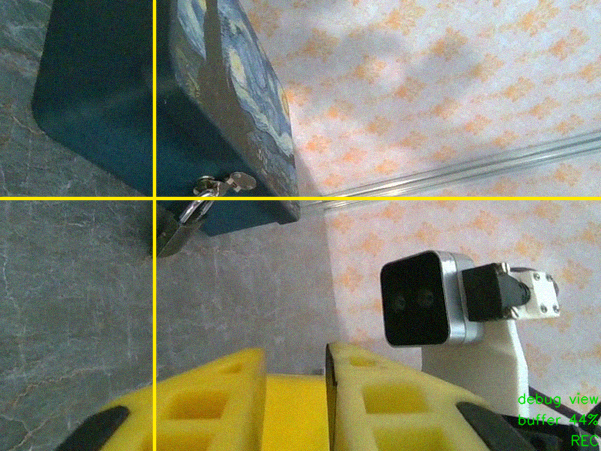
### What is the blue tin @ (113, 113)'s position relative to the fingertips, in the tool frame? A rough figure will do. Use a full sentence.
In gripper coordinates, the offset from the fingertips to the blue tin @ (113, 113) is 8 cm left, 5 cm up and 9 cm forward.

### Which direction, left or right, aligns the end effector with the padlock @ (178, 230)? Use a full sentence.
For alignment with the padlock @ (178, 230), the direction of travel is left.

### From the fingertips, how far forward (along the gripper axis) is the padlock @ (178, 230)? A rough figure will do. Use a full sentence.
Measured along the approach axis, the fingertips are short of the padlock @ (178, 230) by 12 cm.

